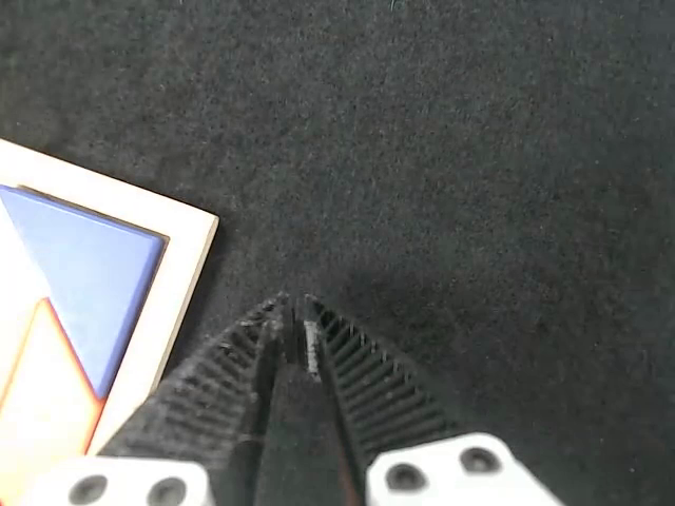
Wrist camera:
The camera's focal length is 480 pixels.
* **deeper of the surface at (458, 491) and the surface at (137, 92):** the surface at (137, 92)
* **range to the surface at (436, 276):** 6.0 inches
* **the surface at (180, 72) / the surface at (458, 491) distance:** 5.4 inches
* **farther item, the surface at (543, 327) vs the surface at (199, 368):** the surface at (543, 327)
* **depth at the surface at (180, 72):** 5.9 inches
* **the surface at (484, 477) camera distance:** 2.9 inches
